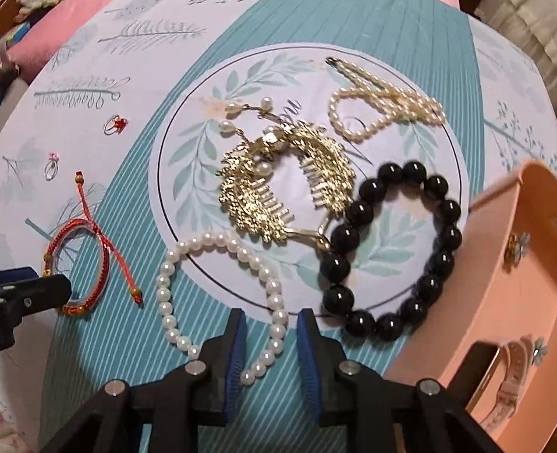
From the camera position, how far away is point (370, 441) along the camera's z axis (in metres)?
0.045

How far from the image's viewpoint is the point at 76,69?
0.655 feet

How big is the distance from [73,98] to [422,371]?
0.334m

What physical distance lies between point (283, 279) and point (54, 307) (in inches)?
5.40

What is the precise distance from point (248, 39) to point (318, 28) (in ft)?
0.202

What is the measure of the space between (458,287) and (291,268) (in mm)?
85

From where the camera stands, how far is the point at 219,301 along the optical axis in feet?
0.427

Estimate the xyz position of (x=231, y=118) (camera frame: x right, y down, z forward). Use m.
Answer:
(-0.030, -0.069, 0.160)

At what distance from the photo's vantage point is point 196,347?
0.121m

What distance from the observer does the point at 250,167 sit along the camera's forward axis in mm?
143

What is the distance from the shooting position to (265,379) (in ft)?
0.389

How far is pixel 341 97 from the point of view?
161mm

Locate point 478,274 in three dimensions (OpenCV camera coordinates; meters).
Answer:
(0.089, 0.019, 0.094)

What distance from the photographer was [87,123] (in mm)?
170

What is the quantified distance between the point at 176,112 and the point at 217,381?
0.166 m

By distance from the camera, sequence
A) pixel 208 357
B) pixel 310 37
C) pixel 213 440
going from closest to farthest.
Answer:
1. pixel 208 357
2. pixel 213 440
3. pixel 310 37

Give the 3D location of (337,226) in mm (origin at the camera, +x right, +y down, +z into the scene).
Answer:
(29, 0, 129)

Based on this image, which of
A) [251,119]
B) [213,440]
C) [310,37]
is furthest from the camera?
[310,37]

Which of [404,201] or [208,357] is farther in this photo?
[404,201]

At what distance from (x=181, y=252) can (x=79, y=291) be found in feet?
0.265

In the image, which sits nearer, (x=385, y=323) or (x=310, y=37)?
(x=385, y=323)

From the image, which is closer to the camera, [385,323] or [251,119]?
[385,323]

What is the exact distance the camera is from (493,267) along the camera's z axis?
84 mm
